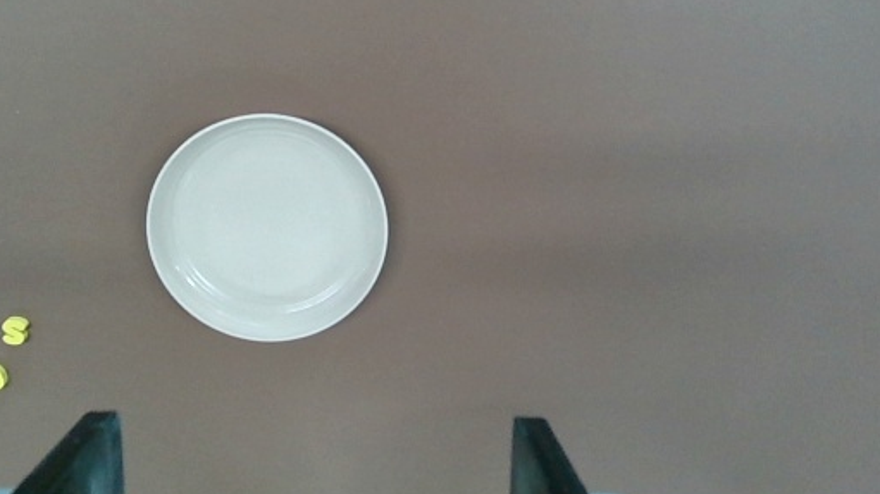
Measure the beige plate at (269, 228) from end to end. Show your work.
Physical size ≈ 20.0 cm
Opposite edges: (145, 228), (388, 228)
Size in pixels = 388 - 145 = 243 px
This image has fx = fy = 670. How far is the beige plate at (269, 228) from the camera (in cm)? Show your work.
Depth = focal length × physical size / size in pixels = 670 × 20.0 / 243 = 55.1 cm
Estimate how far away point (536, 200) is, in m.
0.57
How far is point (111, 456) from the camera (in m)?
0.14
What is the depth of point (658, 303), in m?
0.60
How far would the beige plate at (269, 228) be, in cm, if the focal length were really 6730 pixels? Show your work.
Depth = focal length × physical size / size in pixels = 6730 × 20.0 / 243 = 553.9 cm
